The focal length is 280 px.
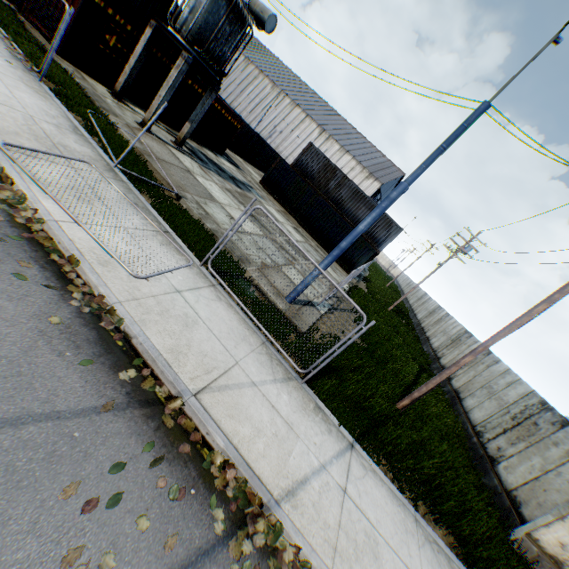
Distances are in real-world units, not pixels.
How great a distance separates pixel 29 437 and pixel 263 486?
9.20 ft

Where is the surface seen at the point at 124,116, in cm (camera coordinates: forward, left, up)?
(1173, 662, 691)

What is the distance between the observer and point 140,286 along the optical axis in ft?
16.7

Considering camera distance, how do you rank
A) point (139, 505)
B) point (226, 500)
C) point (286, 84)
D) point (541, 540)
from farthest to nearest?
point (286, 84)
point (541, 540)
point (226, 500)
point (139, 505)

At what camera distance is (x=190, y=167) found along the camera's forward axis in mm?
13422

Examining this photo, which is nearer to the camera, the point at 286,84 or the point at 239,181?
the point at 239,181

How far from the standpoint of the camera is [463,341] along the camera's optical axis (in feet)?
65.8

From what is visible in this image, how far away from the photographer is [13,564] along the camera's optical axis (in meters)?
2.17

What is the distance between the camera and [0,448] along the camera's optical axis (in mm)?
2564

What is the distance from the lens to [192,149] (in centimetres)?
1656

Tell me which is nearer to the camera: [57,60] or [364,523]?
[364,523]

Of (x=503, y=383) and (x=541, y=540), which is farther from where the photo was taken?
(x=503, y=383)

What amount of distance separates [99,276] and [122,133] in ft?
27.5

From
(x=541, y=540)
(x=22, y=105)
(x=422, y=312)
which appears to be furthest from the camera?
(x=422, y=312)

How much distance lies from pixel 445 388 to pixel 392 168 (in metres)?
50.2

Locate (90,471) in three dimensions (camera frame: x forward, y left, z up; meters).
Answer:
(2.89, 1.98, -1.90)

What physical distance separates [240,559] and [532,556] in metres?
9.66

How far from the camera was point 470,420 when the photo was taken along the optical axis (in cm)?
1307

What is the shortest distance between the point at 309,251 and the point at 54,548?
60.5ft

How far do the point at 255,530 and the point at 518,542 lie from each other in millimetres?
8969

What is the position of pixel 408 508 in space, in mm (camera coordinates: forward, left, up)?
(6008, -2619, -4722)

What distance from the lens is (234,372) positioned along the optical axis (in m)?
5.21

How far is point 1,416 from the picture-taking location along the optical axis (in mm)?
2721
